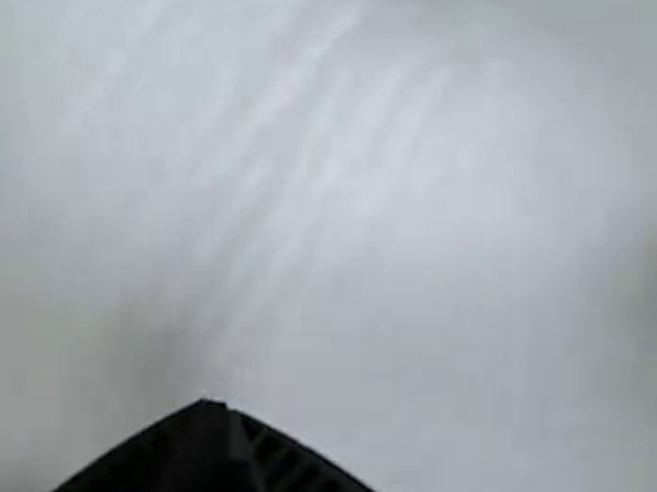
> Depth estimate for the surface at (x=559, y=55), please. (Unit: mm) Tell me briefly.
It's roughly 196mm from the lens.
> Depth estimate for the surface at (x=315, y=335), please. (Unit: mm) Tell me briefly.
It's 170mm away.
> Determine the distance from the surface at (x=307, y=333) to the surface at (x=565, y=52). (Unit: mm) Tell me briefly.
I get 86mm.
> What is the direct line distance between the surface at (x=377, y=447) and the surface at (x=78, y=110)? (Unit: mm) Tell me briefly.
Straight line: 96mm.
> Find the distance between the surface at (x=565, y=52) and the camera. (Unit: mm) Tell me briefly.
Close to 196mm.
